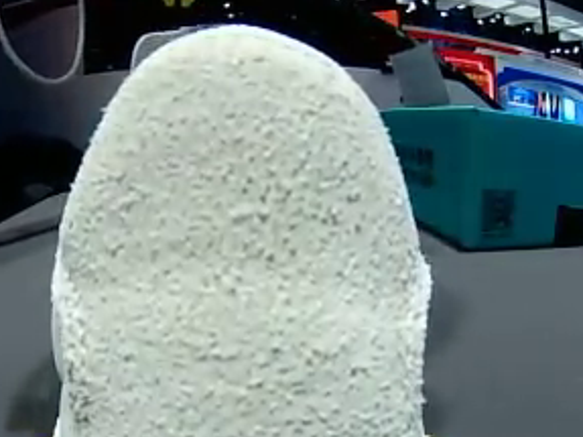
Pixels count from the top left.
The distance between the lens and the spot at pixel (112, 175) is 6.4 centimetres.
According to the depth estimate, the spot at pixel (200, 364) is 5.7 centimetres from the camera.
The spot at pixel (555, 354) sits 20.9 centimetres from the camera.
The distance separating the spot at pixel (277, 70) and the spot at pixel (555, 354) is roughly 23.3 centimetres.
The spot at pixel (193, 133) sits 6.5 centimetres from the camera.
